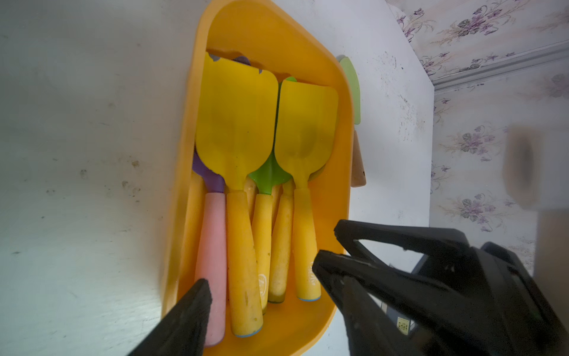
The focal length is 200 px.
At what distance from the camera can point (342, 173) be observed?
0.723 feet

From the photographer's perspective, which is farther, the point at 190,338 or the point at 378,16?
the point at 378,16

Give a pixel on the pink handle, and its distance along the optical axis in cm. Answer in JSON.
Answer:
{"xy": [212, 246], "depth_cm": 15.7}

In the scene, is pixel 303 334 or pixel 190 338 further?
pixel 303 334

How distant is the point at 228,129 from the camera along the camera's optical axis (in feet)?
0.551

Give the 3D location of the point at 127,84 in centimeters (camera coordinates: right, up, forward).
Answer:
(-10.8, 6.0, 14.0)

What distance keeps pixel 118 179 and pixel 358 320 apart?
163 mm

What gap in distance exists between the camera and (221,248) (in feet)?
0.525

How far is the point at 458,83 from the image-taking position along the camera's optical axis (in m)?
0.713

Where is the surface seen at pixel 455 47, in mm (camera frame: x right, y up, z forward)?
(522, 359, 594)

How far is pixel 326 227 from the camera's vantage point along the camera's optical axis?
229 millimetres

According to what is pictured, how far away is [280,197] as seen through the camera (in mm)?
221

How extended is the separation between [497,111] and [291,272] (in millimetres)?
867

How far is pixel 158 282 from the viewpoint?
15.3cm

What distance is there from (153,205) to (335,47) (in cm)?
31.2

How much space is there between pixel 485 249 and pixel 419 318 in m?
0.097

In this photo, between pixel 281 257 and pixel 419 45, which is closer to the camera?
pixel 281 257

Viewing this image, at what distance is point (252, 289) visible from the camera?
0.161m
